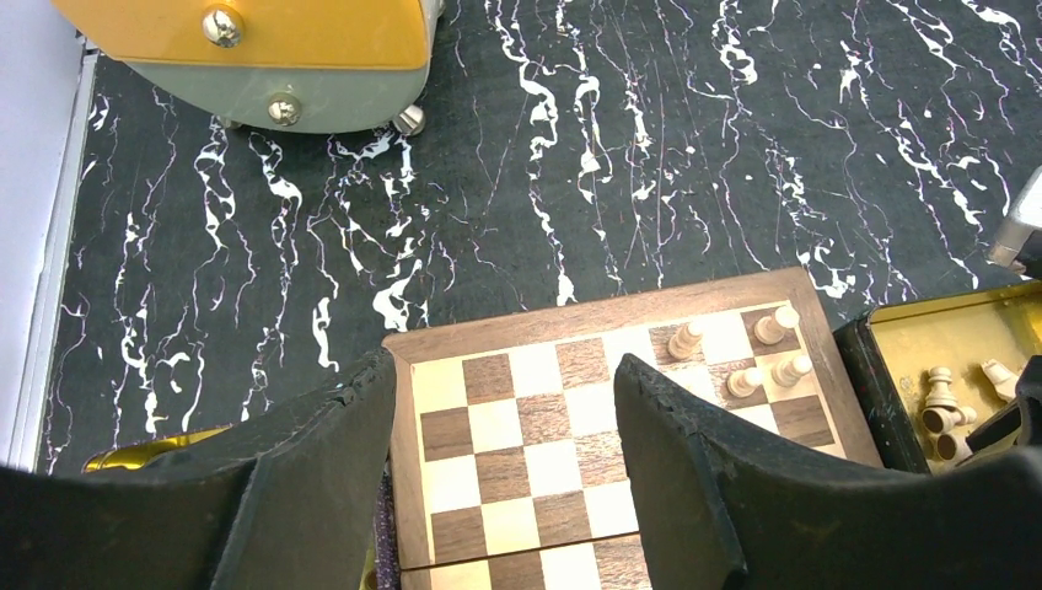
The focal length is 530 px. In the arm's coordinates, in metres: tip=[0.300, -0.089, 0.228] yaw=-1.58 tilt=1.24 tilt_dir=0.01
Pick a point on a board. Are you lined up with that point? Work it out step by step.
Board: pixel (508, 470)
Where the gripper would land if it went straight down: (522, 437)
Gap right in the picture ≈ -0.009 m
Gap up in the picture ≈ -0.019 m
Picture right, in the arm's axes = (cos(yaw), sin(yaw)) = (cos(-1.58), sin(-1.58)) = (-0.009, -1.000)
Picture up, in the arm's axes = (-sin(yaw), cos(yaw)) = (1.000, -0.009)
Move = gap right × picture right + gap up × picture up = -0.009 × (-0.009, -1.000) + (-0.019) × (1.000, -0.009) = (-0.019, 0.009) m
Goal = tip + move = (0.300, -0.089) + (-0.019, 0.009) = (0.281, -0.080) m
Distance to move = √((-0.019)² + 0.009²) = 0.021 m
Lined up (within 0.02 m)? 0.021 ≥ 0.02, so no
